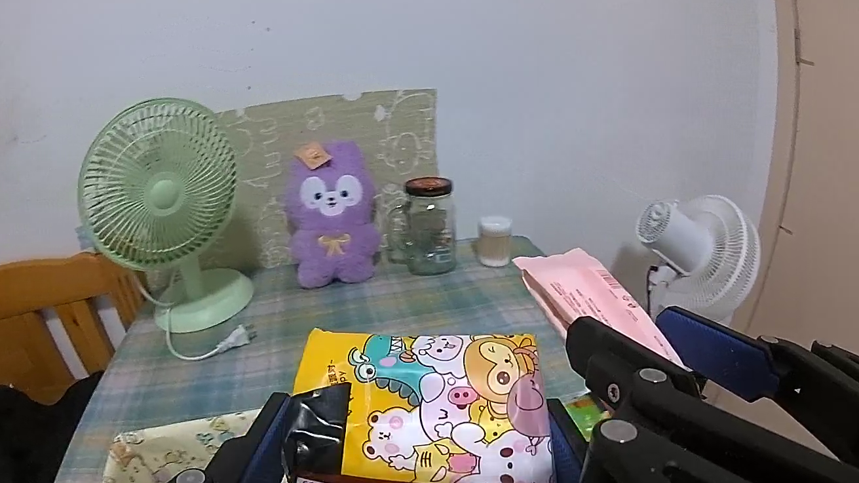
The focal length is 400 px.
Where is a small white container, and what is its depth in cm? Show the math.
Position in the image: (493, 230)
Edges: (492, 266), (495, 216)
Size in pixels = √((495 - 492)² + (266 - 216)²) = 50 px
True size ≈ 8.2 cm
Depth = focal length × true size / size in pixels = 400 × 8.2 / 50 = 65.6 cm
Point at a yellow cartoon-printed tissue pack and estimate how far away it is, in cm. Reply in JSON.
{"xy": [442, 423], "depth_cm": 10.3}
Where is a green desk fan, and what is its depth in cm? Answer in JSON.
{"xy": [158, 173], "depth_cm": 38.5}
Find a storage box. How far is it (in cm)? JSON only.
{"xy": [147, 458], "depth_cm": 23.6}
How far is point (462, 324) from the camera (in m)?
0.511
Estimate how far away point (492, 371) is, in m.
0.109
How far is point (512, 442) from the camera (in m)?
0.099
